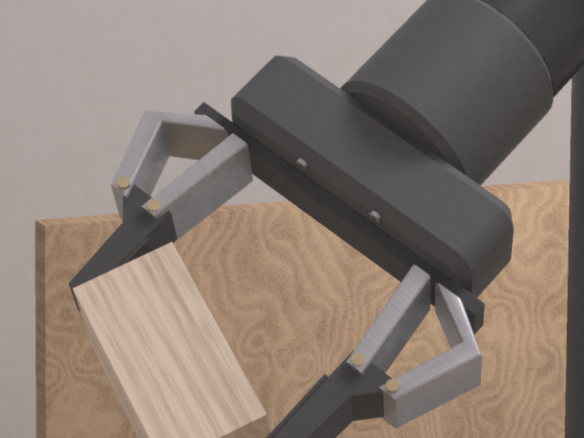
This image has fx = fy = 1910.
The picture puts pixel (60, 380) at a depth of 1.3 metres.
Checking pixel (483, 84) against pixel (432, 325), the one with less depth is pixel (483, 84).
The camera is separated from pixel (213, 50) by 3.7 metres.
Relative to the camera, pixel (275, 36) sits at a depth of 3.7 metres.
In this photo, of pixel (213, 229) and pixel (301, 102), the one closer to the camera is pixel (301, 102).
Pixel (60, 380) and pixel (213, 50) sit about 2.5 metres from each other.
